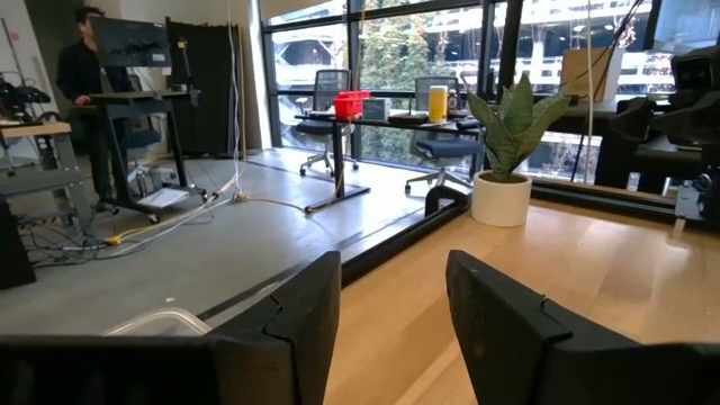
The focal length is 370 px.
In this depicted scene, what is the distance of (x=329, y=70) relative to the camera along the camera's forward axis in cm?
424.3

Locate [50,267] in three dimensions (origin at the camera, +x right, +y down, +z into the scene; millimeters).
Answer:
(-1990, 385, 2287)

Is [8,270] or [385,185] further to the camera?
[385,185]

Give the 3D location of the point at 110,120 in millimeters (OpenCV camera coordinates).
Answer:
(-1907, -646, 2722)

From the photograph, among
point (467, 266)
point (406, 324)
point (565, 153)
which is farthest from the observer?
point (565, 153)

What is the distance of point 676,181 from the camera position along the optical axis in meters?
0.837

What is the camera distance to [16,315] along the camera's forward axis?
1.813 m

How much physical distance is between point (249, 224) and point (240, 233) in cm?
17.3

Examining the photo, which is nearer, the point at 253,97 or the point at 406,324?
the point at 406,324

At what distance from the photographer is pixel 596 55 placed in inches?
44.00

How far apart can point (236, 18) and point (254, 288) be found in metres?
4.109

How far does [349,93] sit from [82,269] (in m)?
2.130

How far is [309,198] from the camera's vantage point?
3.454 m

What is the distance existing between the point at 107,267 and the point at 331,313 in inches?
108.08

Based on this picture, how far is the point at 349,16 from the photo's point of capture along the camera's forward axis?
416.7cm

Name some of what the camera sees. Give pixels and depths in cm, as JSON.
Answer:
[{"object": "person", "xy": [84, 68], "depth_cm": 290.5}]

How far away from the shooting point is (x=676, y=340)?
0.354 meters

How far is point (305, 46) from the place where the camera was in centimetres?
463.8
